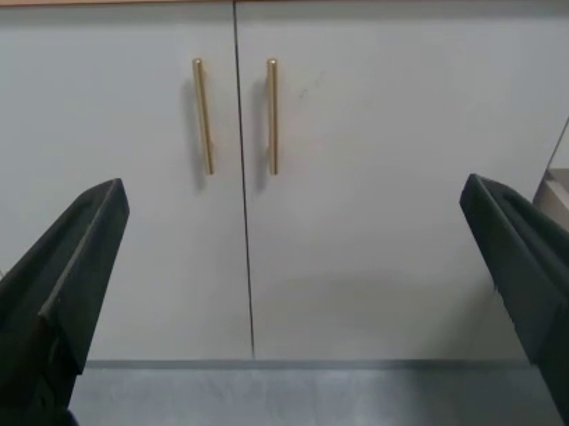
[request] Please tell me the depth of the cabinet doors @ <236, 164> as seen from the camera. Give it in centimeters.
[reply] About 57.8 cm from the camera.
[request] Measure the straight-line distance from the cabinet doors @ <236, 164> to point <156, 366>. Give it in centimeters.
[reply] Looks like 57.4 cm.
[request] From the viewpoint of this shot, is point <321, 355> under 100 cm away?
[reply] Yes.
[request] Is point <156, 366> more remote from the camera than point <251, 74>?
[reply] Yes.
[request] What's the depth to point <465, 87>? Give it in centimeters.
[reply] 52.5 cm, roughly.
[request] How much distance separates the camera from point <286, 377>? Give it in centimeters.
[reply] About 94.8 cm from the camera.
[request] What distance separates point <347, 223> from the camera? Give it in centimeters.
[reply] Around 64.9 cm.
